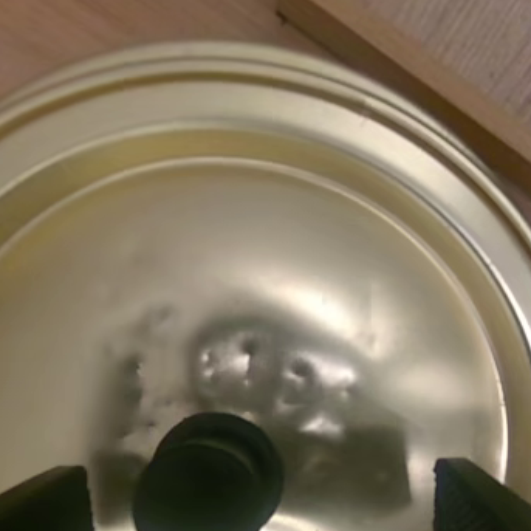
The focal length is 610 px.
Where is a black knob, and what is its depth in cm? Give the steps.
Position in the image: (209, 488)
Endpoints: (154, 458), (259, 527)
Size in pixels = √((259 − 154)² + (527 − 458)²) = 126 px
Actual size ≈ 2.3 cm
Distance = focal length × actual size ÷ size in pixels = 610 × 2.3 ÷ 126 = 11.1 cm
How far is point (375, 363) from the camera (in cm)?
13.7
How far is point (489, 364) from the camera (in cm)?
13.9
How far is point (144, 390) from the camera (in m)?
0.132
